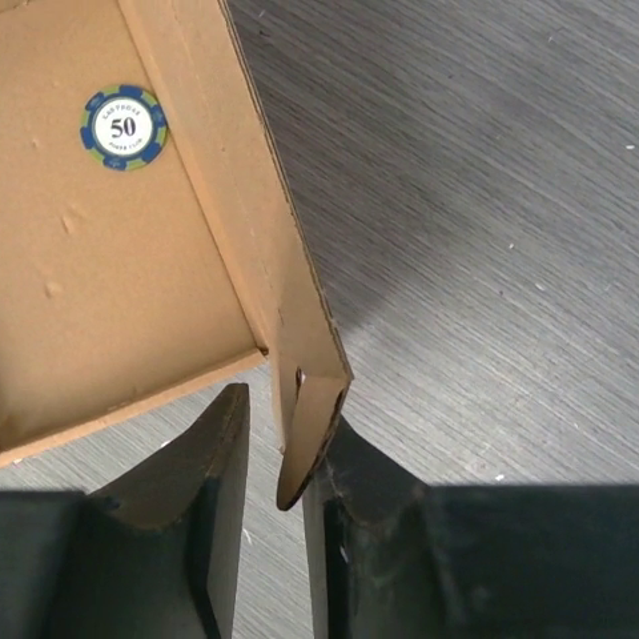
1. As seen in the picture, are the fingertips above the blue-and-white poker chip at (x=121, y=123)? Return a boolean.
False.
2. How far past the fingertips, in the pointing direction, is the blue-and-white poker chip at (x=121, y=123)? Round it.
Roughly 15 cm.
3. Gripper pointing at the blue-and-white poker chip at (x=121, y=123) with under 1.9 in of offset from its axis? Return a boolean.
False
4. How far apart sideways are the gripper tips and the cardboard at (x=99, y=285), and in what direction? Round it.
About 8 cm left.
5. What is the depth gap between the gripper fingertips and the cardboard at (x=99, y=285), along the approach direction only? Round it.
Approx. 9 cm.
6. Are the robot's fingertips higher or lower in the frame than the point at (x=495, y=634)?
The robot's fingertips are higher in the frame.
